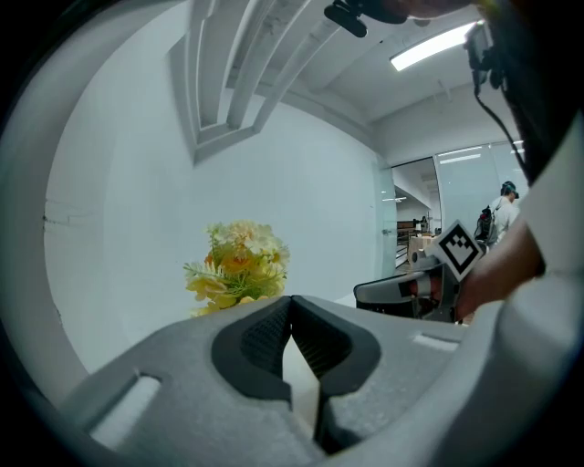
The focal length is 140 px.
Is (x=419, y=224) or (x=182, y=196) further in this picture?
(x=419, y=224)

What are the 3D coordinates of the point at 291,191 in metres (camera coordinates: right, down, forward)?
(-0.005, -0.378, 1.257)

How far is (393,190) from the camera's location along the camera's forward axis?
2.45 meters

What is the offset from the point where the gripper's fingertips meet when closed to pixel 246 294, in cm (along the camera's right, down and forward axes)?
(-5.8, 1.6, 3.1)

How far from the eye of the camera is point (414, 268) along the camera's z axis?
0.596 feet

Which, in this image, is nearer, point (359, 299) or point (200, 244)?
point (359, 299)

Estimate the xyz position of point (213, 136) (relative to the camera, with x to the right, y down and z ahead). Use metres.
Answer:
(-0.655, -0.791, 0.920)

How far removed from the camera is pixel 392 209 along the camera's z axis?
93.27 inches

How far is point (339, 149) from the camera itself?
163.3 centimetres

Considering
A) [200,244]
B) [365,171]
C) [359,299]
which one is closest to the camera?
[359,299]

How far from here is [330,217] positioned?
58.93 inches

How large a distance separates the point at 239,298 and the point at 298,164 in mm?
1390

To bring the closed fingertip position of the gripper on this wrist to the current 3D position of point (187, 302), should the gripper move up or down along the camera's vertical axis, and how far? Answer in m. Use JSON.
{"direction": "down", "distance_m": 0.352}

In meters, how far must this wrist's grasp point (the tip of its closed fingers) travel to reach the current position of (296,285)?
1.25

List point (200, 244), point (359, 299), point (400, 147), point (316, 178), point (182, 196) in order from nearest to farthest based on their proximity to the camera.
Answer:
point (359, 299) < point (182, 196) < point (200, 244) < point (316, 178) < point (400, 147)

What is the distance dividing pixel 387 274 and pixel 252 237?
2847 millimetres

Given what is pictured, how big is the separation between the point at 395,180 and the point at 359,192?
1920mm

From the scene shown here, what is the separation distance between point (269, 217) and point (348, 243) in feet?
3.45

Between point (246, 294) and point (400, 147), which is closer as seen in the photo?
point (246, 294)

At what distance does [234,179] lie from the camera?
3.320 ft

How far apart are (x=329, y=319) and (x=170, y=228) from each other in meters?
0.70

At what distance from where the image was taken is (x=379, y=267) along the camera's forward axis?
2076 mm

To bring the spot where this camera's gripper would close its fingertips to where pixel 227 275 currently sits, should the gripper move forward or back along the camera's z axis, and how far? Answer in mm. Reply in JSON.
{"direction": "forward", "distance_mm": 30}

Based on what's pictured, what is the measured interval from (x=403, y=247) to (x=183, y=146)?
5.38m

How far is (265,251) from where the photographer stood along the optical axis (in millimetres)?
143

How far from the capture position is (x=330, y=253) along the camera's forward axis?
1490mm

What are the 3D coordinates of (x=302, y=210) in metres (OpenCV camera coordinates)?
(0.100, -0.204, 1.309)
